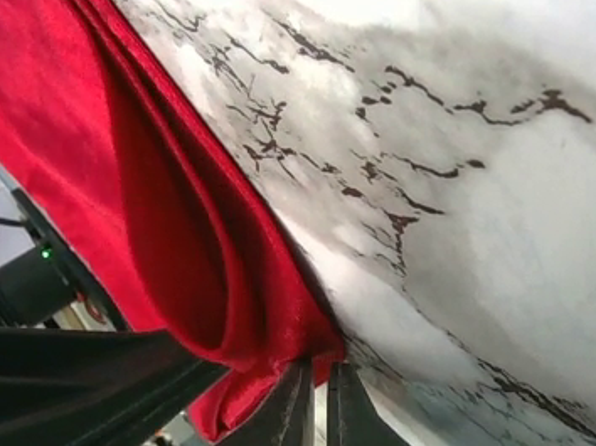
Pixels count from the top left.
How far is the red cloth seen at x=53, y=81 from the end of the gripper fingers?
0.135 metres

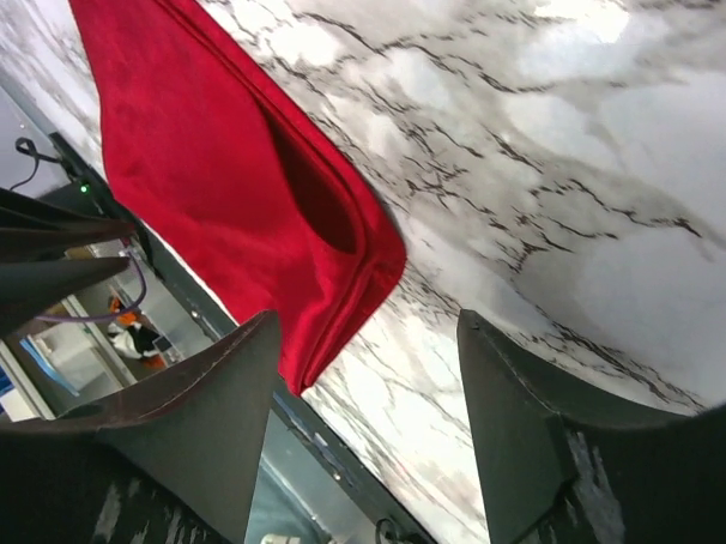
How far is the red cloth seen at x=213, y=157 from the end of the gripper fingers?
0.138 metres

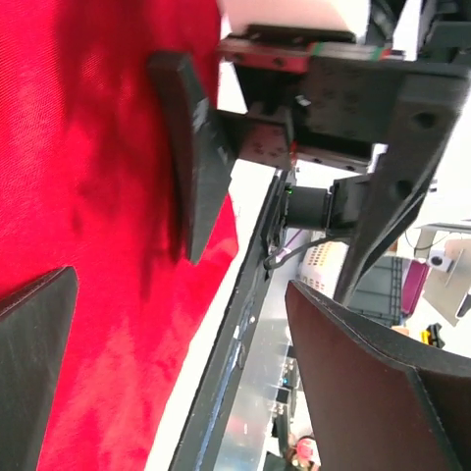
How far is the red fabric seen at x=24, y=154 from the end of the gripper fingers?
0.073 metres

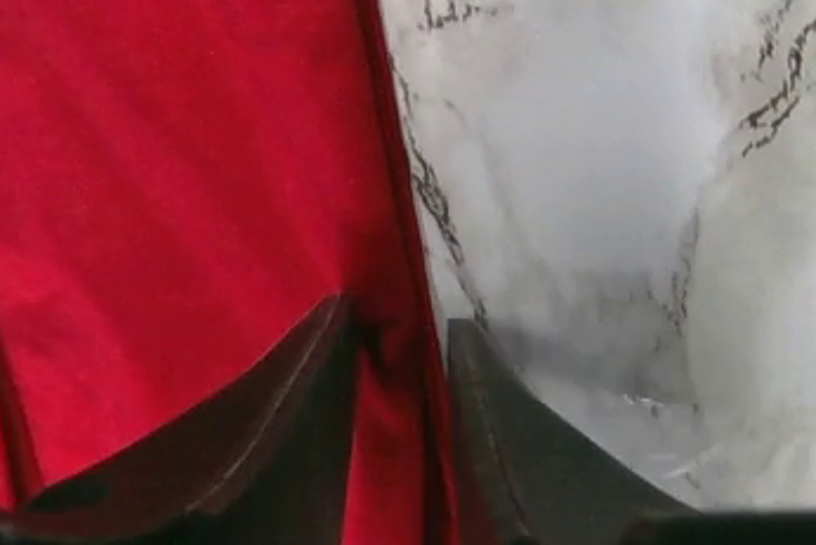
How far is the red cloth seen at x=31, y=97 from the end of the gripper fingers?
0.075 metres

